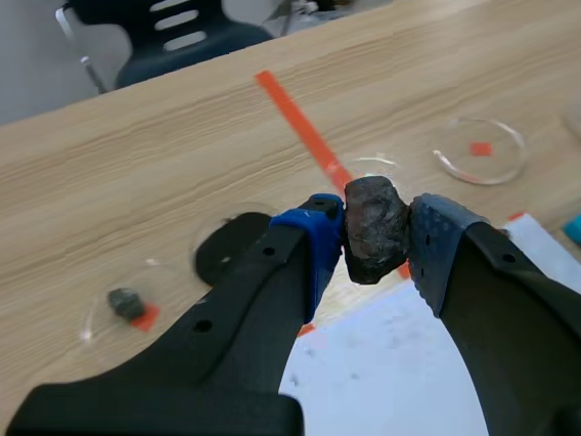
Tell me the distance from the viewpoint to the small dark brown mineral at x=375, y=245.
The small dark brown mineral at x=375, y=245 sits about 0.14 m away.
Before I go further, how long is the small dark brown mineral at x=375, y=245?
My estimate is 0.04 m.
